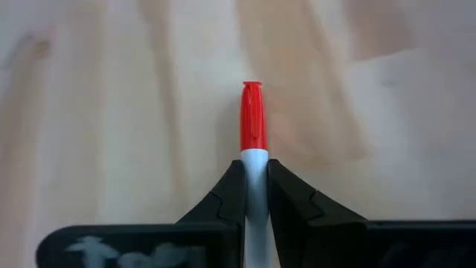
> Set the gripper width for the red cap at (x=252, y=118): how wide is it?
Roughly 10 mm
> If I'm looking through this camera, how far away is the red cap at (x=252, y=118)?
Roughly 103 mm
